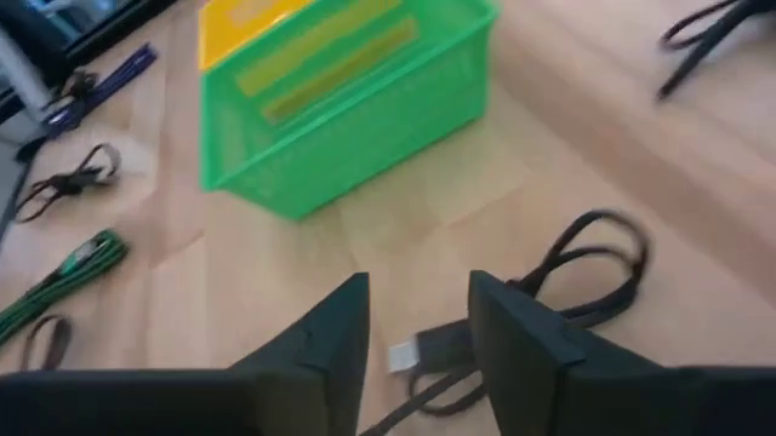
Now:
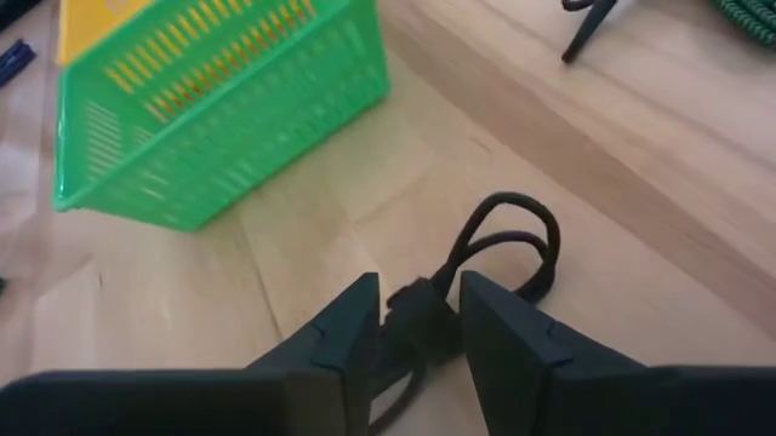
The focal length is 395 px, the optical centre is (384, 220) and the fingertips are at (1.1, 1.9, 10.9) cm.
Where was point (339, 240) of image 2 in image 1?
[430, 240]
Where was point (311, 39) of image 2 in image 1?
[427, 66]
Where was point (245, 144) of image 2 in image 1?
[354, 150]
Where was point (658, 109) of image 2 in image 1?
[753, 145]
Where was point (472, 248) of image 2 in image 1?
[564, 257]
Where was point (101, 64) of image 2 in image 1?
[233, 72]
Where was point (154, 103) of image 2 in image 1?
[267, 108]
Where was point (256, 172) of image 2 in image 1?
[359, 174]
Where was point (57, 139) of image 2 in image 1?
[201, 132]
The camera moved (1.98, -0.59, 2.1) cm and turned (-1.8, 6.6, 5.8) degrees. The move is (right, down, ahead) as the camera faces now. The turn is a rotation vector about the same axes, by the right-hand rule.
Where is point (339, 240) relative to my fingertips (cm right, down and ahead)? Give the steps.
In image 1: (430, 240)
Lens distortion: small
With the camera's turn undone = (430, 240) rotated by (1.8, -6.6, -5.8) degrees = (385, 225)
Parallax in x = 385 - 339 = 46 px
Pixels from centre = 385 - 384 = 1 px
Depth = (focal length × move right - pixels from centre × move ahead) / parallax = (395 × 1.98 - 1 × 2.1) / 46 = (782.1 - 2.1) / 46 = 780 / 46 = 17.0 cm
Right of the camera = (x - centre x) × depth / focal length = (339 - 384) × 17.0 / 395 = -1.9 cm
Down from the camera = (y - centre y) × depth / focal length = (240 - 220) × 17.0 / 395 = 0.9 cm
Offset = (right, down, depth) - fingertips = (-1.9, 0.9, 17.0) - (1.1, 1.9, 10.9) = (-3.0, -1.0, 6.1) cm
If I closed now, would that point be between the fingertips? no
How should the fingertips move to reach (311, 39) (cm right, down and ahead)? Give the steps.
In image 1: (427, 66)
Lens distortion: small
With the camera's turn undone = (427, 66) rotated by (1.8, -6.6, -5.8) degrees = (365, 51)
Parallax in x = 365 - 311 = 54 px
Pixels from centre = 365 - 384 = -19 px
Depth = (focal length × move right - pixels from centre × move ahead) / parallax = (395 × 1.98 - (-19) × 2.1) / 54 = (782.1 - (-39.9)) / 54 = 822 / 54 = 15.2 cm
Right of the camera = (x - centre x) × depth / focal length = (311 - 384) × 15.2 / 395 = -2.8 cm
Down from the camera = (y - centre y) × depth / focal length = (39 - 220) × 15.2 / 395 = -7.0 cm
Offset = (right, down, depth) - fingertips = (-2.8, -7.0, 15.2) - (1.1, 1.9, 10.9) = (-3.9, -8.9, 4.3) cm
If I closed now, would that point be between the fingertips? no
